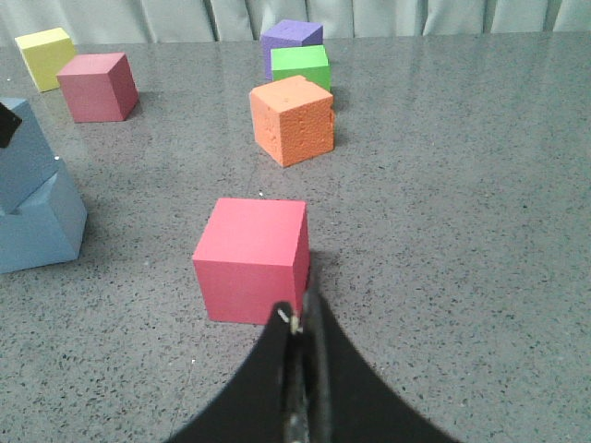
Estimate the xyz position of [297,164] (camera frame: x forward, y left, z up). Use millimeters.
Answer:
(449, -5, 46)

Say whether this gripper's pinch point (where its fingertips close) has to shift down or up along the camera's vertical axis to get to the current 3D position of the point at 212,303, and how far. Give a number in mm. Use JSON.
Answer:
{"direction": "down", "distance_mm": 28}

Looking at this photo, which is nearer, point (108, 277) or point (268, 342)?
point (268, 342)

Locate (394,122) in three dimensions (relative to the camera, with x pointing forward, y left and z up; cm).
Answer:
(50.2, -11.3, 9.7)

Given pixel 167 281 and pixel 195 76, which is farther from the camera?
pixel 195 76

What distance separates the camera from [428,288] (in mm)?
319

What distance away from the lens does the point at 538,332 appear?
0.287 m

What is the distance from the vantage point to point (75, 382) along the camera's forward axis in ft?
0.922

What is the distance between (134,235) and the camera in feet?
1.255

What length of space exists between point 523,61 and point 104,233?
554 mm

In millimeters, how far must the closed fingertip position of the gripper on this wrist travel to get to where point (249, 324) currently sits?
196

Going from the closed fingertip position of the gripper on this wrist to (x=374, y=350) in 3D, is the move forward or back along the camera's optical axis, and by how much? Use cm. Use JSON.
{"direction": "forward", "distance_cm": 16.8}

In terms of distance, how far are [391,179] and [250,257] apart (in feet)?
0.651

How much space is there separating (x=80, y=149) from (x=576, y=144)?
0.510 m

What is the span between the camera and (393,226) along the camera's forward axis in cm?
37.1

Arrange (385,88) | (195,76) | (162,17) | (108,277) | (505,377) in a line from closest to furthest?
(505,377), (108,277), (385,88), (195,76), (162,17)

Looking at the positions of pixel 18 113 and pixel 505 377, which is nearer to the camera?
pixel 505 377

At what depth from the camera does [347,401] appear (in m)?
0.071

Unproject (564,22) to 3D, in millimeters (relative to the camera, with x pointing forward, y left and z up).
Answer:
(669, -398, 275)

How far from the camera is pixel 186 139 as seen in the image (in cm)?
50.1

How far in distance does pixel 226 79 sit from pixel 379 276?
0.397 metres

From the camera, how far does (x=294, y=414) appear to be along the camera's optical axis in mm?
85

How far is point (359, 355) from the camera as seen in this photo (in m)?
0.085

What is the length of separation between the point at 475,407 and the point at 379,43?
0.563 metres

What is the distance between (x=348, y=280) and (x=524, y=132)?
27.2cm

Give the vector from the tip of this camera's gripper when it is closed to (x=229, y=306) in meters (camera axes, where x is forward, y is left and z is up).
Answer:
(0.181, 0.044, -0.031)

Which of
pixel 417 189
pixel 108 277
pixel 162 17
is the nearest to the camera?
pixel 108 277
